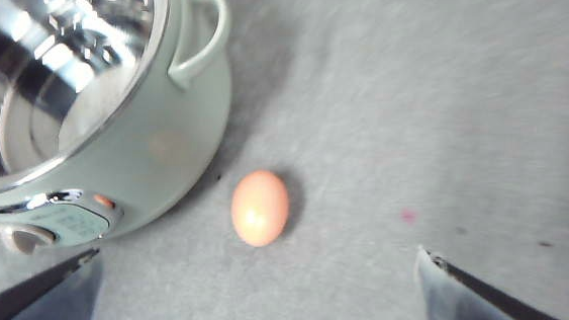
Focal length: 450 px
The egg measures 0.044 metres across.
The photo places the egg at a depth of 0.332 metres.
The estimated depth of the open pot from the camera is 0.312 metres.
